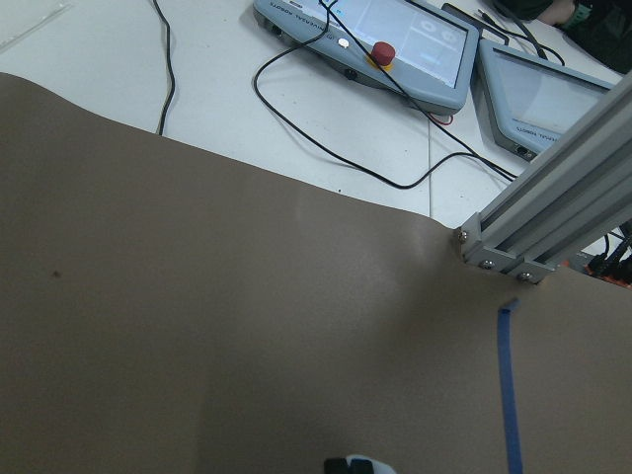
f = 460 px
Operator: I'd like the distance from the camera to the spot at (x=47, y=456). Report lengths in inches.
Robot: 7.9 inches
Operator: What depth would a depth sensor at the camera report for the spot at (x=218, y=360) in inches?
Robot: 9.6 inches
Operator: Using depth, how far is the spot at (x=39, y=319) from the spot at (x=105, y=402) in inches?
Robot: 2.1 inches
